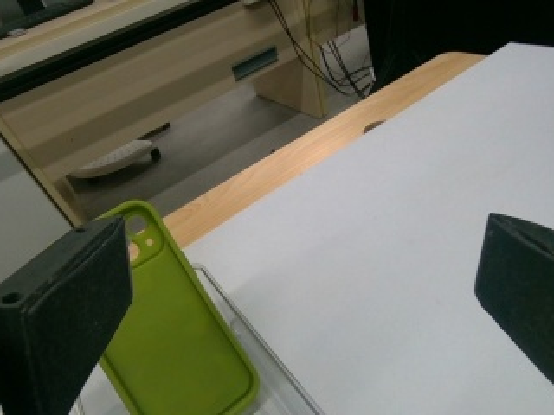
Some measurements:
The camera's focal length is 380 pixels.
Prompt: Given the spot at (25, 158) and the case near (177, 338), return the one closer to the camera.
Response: case near (177, 338)

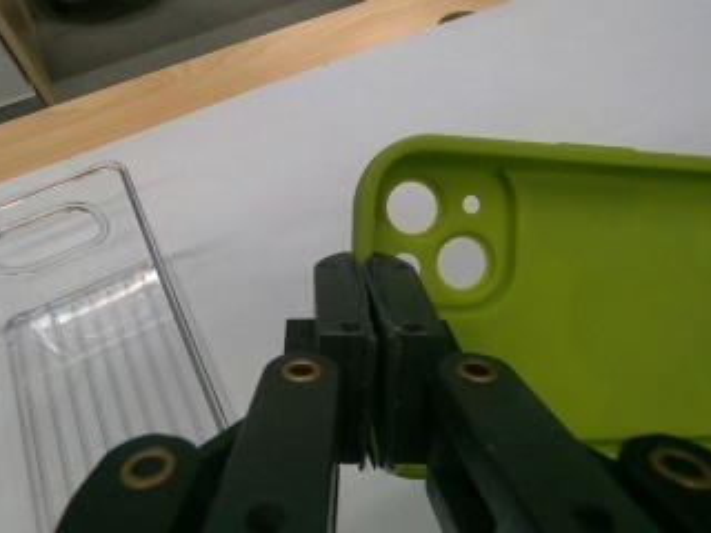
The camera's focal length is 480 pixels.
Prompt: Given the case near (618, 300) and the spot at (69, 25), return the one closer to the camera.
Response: case near (618, 300)

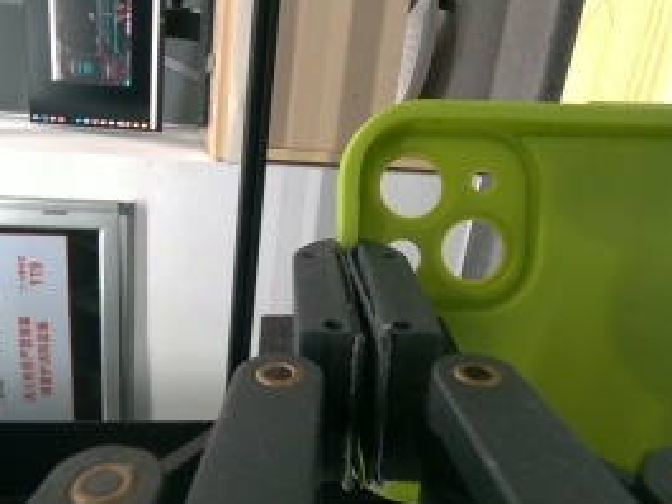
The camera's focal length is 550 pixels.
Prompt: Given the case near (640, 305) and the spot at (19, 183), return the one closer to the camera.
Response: case near (640, 305)

